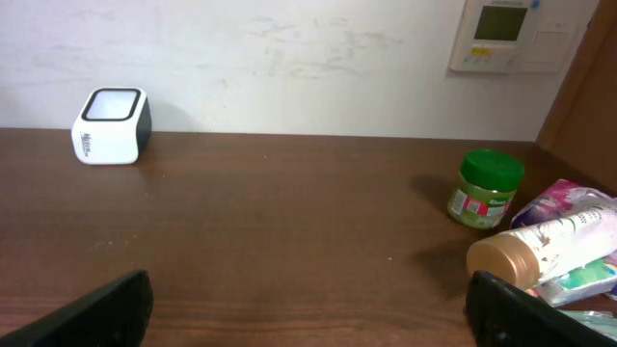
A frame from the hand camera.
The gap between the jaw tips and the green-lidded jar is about 13.1 inches.
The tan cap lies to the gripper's right.
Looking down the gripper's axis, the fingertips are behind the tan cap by 4.9 inches.
